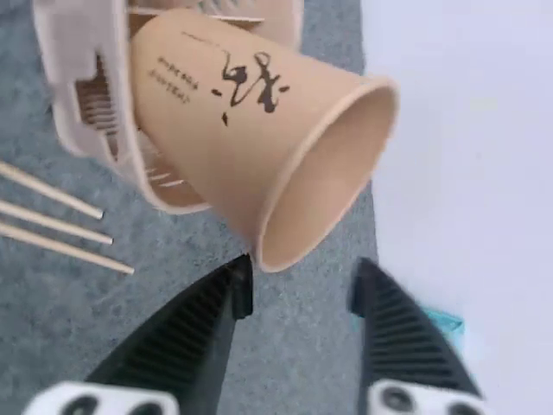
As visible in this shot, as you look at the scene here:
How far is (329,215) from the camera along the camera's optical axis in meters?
0.179

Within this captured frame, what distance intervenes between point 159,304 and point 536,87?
15.06 inches

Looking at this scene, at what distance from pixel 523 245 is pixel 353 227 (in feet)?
0.630

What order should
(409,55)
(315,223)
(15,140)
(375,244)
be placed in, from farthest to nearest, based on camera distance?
(375,244) > (409,55) > (15,140) > (315,223)

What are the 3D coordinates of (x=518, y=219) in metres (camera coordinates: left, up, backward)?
(-0.250, -0.016, -0.399)

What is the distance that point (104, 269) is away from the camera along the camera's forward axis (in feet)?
1.008

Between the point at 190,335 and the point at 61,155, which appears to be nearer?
the point at 190,335

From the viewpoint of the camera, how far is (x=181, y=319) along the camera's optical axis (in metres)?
0.100

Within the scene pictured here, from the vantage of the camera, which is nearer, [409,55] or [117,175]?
[117,175]

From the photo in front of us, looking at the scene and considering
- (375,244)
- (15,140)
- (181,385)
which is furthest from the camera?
(375,244)

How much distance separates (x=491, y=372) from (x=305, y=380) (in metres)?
0.234

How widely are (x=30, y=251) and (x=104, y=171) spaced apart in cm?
7.3

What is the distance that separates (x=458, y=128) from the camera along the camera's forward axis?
0.409 metres

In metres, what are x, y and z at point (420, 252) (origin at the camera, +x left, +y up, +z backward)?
(-0.189, -0.063, -0.503)

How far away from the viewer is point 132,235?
0.318 metres

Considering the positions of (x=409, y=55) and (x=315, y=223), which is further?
(x=409, y=55)

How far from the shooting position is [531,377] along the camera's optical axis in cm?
45.5

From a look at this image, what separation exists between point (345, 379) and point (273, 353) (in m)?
0.179

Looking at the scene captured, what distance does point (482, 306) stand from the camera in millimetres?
466

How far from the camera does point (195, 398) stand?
0.262 ft

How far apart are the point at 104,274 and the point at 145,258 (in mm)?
34

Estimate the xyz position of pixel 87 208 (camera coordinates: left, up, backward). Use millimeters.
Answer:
(137, -4, -292)

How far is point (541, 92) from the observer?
13.58 inches
